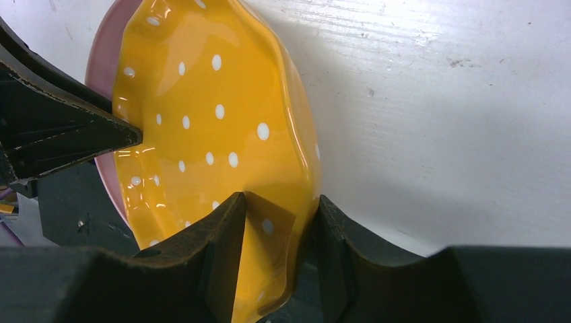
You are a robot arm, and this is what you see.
**Question:** The pink plate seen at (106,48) left of the gripper? Reply YES or NO.
**Answer:** YES

**Question:** What's the camera depth reading for the pink plate? [meters]
**Answer:** about 0.210 metres

